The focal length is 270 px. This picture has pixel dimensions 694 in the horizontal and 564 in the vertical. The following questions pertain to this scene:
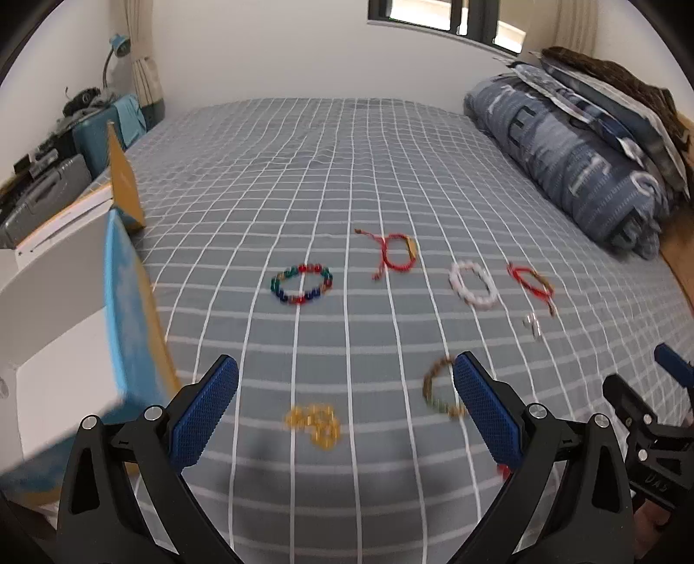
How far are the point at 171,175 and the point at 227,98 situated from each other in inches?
25.51

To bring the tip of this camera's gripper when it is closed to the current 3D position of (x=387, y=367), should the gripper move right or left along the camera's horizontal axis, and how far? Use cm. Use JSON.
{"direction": "right", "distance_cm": 4.0}

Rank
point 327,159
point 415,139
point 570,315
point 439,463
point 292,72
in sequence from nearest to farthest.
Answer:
1. point 439,463
2. point 570,315
3. point 327,159
4. point 415,139
5. point 292,72

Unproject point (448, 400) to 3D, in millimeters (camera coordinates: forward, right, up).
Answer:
(215, 94, -105)

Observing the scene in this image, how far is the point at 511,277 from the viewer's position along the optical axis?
33.1cm

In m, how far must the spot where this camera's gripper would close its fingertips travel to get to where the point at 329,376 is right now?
0.11

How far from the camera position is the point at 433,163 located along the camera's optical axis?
2.069 ft

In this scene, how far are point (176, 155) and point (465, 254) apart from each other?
0.83 meters

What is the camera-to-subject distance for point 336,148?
2.129ft

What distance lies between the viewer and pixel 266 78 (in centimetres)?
84.0

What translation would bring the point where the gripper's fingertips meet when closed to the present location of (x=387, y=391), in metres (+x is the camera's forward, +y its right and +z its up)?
(0.090, 0.038, -0.060)

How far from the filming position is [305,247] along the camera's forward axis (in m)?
0.35

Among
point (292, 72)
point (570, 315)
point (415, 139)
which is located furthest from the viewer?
point (292, 72)

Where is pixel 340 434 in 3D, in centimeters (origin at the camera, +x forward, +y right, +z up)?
(19.4, -0.4, -12.2)

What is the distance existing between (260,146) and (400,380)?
27.54 inches

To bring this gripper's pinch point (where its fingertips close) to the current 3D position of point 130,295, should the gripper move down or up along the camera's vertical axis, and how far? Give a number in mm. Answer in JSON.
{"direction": "up", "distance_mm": 25}

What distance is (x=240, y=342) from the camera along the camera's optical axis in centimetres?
24.4

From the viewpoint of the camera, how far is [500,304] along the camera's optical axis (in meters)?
0.29

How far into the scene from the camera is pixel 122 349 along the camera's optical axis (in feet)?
0.38

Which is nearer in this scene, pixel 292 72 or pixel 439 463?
pixel 439 463

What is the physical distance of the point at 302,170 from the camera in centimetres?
54.1

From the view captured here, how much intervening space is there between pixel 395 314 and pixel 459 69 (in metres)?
1.16

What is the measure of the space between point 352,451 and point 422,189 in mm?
491

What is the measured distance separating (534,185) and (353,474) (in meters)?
0.87

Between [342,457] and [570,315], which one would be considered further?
[570,315]

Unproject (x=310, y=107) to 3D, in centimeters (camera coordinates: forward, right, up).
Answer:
(86.0, -13.4, 68.6)

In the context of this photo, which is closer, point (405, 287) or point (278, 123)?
point (405, 287)
